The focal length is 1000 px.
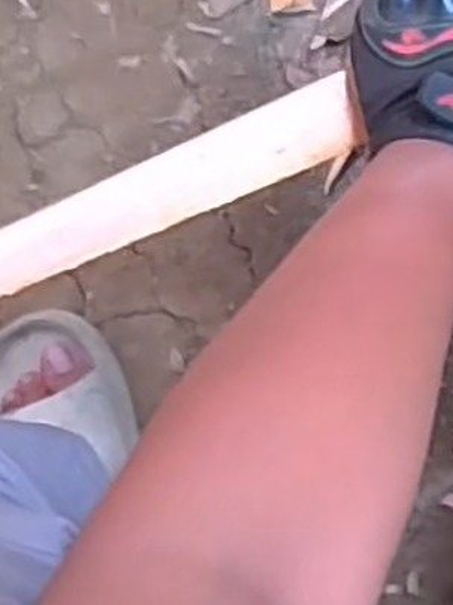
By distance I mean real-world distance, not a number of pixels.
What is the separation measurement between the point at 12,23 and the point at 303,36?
0.734 feet

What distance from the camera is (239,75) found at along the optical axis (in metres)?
0.746

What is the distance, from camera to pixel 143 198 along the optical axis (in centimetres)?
52.5

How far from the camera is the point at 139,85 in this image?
2.461 ft

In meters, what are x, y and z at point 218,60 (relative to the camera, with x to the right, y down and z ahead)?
(-0.006, -0.184, 0.745)

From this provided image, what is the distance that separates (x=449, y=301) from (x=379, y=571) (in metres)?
0.113

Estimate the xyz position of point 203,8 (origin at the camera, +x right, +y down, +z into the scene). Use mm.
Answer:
(-18, -223, 742)

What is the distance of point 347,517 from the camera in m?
0.317

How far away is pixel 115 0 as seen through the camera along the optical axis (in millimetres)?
750

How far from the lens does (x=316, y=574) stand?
30.0cm

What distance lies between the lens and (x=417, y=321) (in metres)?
0.372

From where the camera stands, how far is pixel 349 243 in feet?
1.246

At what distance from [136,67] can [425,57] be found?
34.2 centimetres

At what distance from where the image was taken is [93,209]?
0.529 meters

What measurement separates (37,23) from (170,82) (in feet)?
0.373

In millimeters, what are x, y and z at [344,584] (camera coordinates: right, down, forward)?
(36, 84, 309)

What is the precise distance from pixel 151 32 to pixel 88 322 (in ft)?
0.740

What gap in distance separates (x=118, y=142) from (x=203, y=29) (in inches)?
4.23
